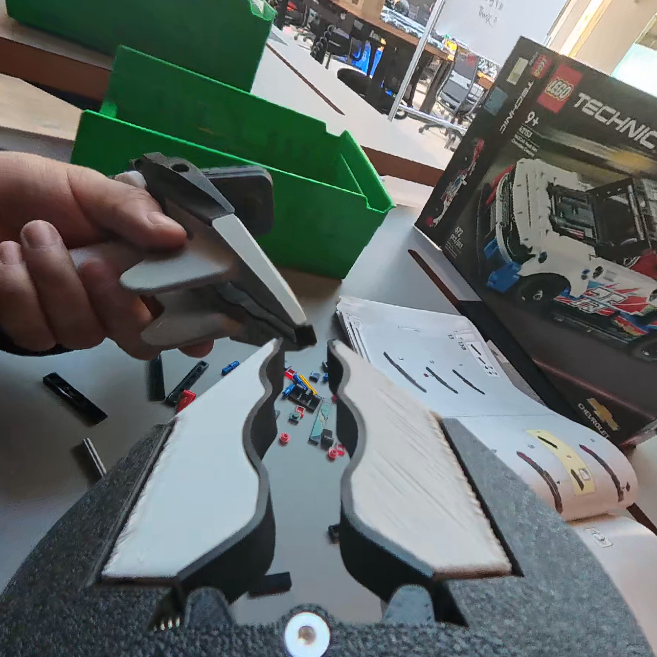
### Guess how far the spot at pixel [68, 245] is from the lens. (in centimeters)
20.2 cm

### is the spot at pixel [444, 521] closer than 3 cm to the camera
No

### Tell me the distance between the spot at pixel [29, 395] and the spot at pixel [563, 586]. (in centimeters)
28.4 cm

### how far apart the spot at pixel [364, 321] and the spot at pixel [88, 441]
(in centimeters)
27.7 cm

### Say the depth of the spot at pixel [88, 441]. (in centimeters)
21.9 cm

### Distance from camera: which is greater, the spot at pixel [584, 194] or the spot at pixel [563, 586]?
The spot at pixel [584, 194]

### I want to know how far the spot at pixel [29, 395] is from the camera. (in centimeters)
23.3 cm

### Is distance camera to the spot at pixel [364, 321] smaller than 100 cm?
Yes

